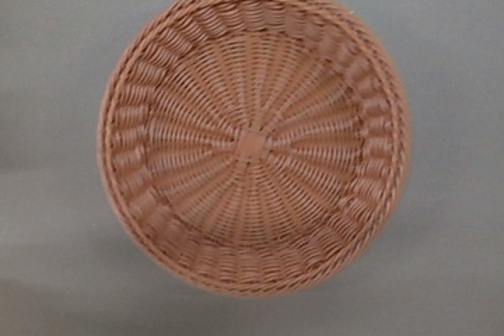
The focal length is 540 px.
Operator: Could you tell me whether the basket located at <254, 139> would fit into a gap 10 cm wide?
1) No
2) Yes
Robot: 1
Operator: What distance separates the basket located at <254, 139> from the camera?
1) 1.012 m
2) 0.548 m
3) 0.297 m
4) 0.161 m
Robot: 2
